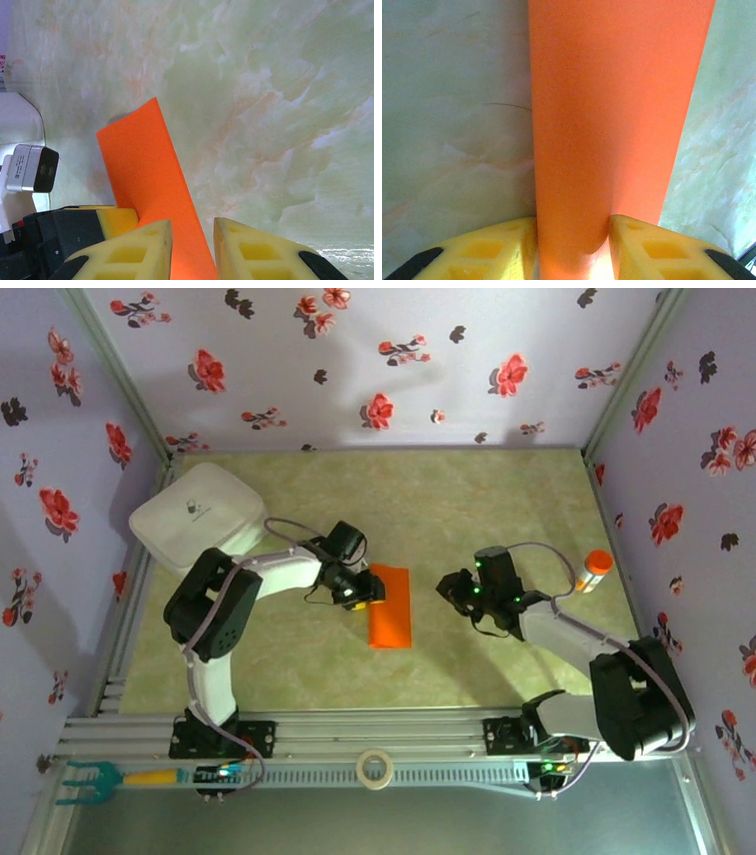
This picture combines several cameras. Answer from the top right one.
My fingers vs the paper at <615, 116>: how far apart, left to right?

About 1.6 cm right.

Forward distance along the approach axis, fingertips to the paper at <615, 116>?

0.9 cm along the approach axis.

